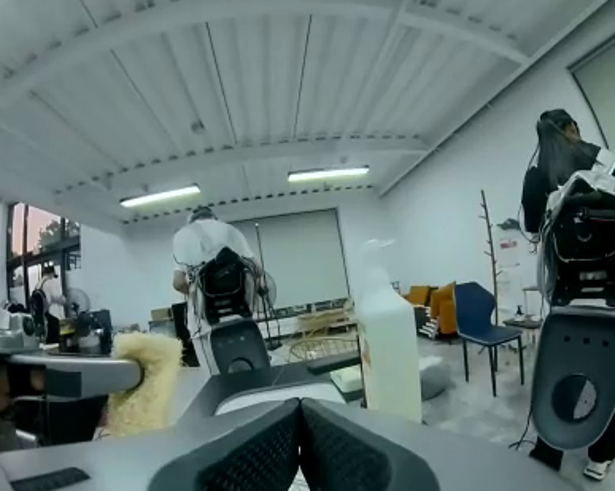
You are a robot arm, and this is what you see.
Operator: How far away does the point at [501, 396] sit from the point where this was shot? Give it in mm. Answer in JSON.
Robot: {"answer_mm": 1294}
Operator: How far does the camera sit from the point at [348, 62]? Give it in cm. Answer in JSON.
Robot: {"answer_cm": 210.1}
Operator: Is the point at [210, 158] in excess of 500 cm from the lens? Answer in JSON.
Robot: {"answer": false}
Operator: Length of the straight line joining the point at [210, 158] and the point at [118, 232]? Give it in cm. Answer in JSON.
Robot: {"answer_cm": 290.8}
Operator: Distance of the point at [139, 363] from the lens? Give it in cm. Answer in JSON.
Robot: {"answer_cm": 15.3}
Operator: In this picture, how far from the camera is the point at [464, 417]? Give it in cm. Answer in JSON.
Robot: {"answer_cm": 119.4}
